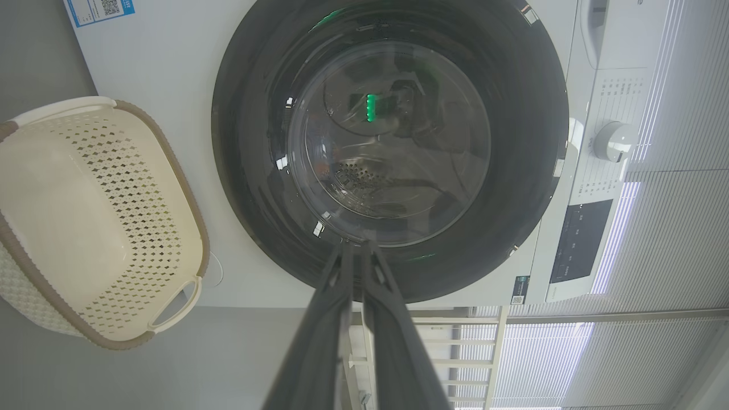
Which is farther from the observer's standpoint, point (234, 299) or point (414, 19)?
point (234, 299)

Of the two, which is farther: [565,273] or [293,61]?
[565,273]

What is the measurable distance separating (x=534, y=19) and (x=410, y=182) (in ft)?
0.83

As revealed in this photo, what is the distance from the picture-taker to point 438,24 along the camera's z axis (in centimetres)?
33.8

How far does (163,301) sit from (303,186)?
27.7 centimetres

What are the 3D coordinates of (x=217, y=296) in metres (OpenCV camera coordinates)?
(-0.297, 0.158, 0.556)

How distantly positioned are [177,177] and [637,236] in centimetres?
106.7

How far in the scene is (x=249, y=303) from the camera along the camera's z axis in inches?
21.95

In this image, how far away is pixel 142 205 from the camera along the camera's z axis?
44.0cm

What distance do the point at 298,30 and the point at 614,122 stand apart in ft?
1.56

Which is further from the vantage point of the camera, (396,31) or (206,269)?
(206,269)

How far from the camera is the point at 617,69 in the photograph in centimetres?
38.2

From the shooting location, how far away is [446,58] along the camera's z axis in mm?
370

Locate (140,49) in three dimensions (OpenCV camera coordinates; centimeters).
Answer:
(-31.8, -24.0, 37.8)

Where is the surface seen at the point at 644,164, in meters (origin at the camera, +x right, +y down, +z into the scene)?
(0.628, -0.121, 0.602)

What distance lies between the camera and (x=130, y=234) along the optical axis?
458mm

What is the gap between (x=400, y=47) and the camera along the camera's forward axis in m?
0.37

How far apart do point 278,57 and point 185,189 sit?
255mm

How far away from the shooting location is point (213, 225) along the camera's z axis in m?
0.48

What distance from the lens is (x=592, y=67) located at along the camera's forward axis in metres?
0.38

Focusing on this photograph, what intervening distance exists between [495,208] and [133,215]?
573mm
